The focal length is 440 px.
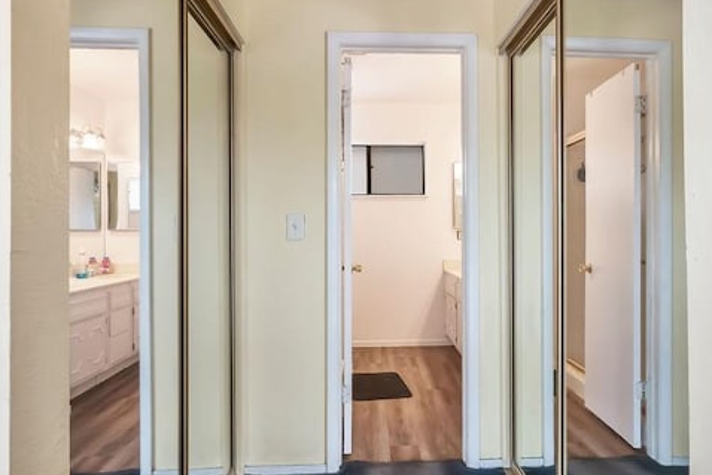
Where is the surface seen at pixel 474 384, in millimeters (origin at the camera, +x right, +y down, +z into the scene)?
(570, 704, 2061)

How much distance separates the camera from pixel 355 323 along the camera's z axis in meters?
4.41

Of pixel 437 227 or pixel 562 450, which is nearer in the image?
pixel 562 450

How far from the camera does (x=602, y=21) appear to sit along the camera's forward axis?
1184mm

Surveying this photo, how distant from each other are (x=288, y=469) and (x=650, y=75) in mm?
2109

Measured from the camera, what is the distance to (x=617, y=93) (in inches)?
43.3

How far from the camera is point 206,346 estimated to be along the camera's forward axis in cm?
171

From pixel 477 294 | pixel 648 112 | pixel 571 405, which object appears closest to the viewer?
pixel 648 112

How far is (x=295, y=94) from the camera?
6.92ft

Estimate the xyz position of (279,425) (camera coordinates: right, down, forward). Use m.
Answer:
(-0.35, 0.88, 2.12)

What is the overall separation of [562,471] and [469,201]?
1159 mm

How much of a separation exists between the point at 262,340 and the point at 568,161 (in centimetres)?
153

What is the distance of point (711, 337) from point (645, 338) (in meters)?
0.38

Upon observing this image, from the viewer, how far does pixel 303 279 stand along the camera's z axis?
2.12 m

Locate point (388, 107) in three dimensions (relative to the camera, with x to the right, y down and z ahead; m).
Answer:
(0.33, -1.28, 4.33)

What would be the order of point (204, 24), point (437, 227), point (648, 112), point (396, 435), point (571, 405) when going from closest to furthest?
point (648, 112)
point (571, 405)
point (204, 24)
point (396, 435)
point (437, 227)

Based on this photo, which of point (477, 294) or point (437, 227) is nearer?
point (477, 294)

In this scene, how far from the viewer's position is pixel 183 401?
1.50 meters

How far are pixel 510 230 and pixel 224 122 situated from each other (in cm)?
136

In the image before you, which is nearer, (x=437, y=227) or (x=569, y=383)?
(x=569, y=383)

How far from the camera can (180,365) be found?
1.48m

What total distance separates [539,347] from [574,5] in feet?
4.15

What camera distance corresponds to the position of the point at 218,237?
187cm
